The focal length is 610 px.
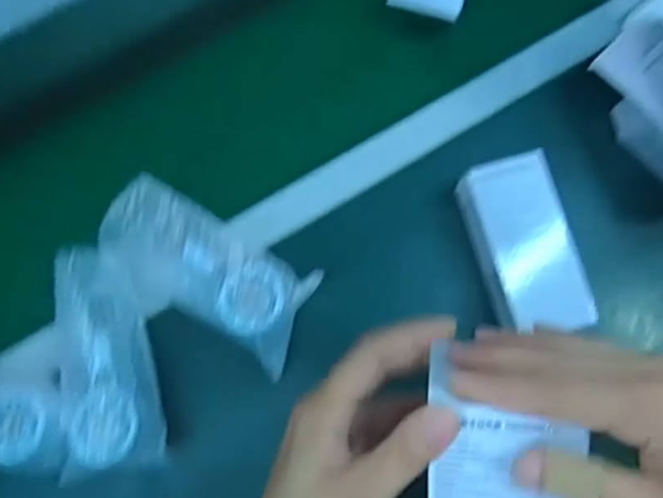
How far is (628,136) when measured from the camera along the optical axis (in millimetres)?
592

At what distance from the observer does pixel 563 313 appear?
1.741 feet

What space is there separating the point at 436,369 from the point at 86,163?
21.61 inches

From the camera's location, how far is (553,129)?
613 millimetres

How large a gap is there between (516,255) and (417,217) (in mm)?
140

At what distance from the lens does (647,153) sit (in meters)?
0.578

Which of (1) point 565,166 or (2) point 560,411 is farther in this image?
(1) point 565,166

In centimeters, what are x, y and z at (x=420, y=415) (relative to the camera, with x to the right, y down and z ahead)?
(4.1, 7.4, 27.6)

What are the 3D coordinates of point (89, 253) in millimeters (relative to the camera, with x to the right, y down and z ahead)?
(-216, 2, 567)

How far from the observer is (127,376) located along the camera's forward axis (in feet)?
1.843

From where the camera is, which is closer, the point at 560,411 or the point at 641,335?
the point at 560,411

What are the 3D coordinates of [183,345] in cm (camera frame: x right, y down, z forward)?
(-14.9, 9.6, 64.1)

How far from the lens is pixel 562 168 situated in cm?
62.5

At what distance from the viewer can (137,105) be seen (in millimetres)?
692

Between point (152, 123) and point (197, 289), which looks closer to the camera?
point (197, 289)

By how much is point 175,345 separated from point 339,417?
38.0 centimetres

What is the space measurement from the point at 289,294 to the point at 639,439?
35.3 cm

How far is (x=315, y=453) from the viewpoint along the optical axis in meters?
0.287

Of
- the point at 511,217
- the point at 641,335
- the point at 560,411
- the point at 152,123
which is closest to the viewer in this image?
the point at 560,411

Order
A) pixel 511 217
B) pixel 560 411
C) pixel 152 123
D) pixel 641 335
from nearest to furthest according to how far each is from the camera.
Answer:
1. pixel 560 411
2. pixel 511 217
3. pixel 641 335
4. pixel 152 123

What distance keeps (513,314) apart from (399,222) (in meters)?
0.166

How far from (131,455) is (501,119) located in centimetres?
47.1

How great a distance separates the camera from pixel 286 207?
625mm
